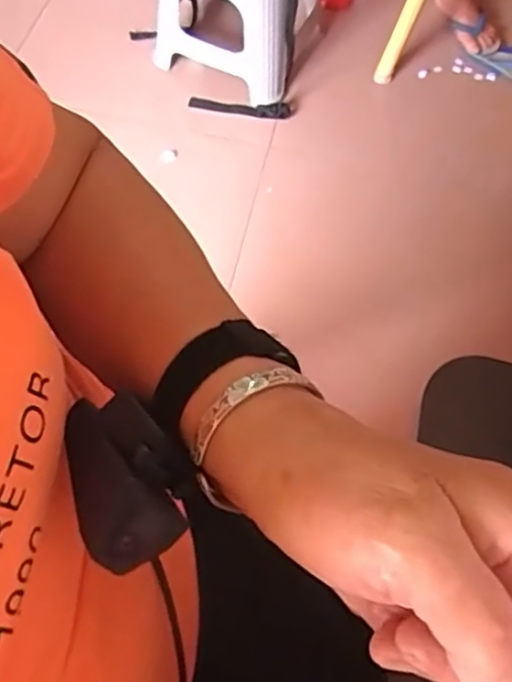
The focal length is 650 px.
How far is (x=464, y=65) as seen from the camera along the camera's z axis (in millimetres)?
1450

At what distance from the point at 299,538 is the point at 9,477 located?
92mm

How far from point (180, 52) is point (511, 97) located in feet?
2.528

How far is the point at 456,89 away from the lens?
1443 mm

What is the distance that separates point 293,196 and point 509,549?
122.0 cm

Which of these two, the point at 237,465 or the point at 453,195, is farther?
the point at 453,195

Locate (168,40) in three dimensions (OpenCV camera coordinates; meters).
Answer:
(-0.192, -0.659, 1.351)

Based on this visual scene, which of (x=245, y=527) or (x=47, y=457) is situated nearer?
(x=47, y=457)

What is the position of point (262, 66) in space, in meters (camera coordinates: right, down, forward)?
(0.014, -0.574, 1.287)

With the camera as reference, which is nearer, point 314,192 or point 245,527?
point 245,527

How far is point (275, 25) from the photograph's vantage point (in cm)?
121.1

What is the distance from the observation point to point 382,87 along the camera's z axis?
4.694 ft

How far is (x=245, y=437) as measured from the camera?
0.220 metres

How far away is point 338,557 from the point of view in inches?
7.36

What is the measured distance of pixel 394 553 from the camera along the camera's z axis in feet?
0.581

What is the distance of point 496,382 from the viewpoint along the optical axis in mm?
331

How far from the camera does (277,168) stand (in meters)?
1.350

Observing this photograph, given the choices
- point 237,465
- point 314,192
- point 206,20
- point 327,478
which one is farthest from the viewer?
point 206,20

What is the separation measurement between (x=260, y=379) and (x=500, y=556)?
0.092 m

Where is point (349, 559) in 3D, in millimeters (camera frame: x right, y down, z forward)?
(26, 57, 184)

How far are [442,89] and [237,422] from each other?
4.710ft

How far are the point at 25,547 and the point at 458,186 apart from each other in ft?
4.239

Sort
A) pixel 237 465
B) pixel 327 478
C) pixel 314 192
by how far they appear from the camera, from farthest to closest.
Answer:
pixel 314 192 > pixel 237 465 > pixel 327 478
